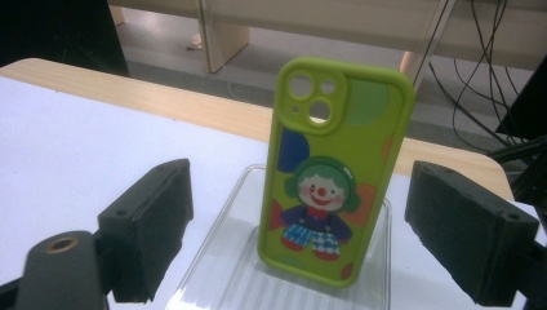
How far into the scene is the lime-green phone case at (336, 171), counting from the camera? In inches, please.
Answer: The camera is separated from the lime-green phone case at (336, 171) by 7 in.
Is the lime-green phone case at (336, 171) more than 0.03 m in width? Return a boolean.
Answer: True
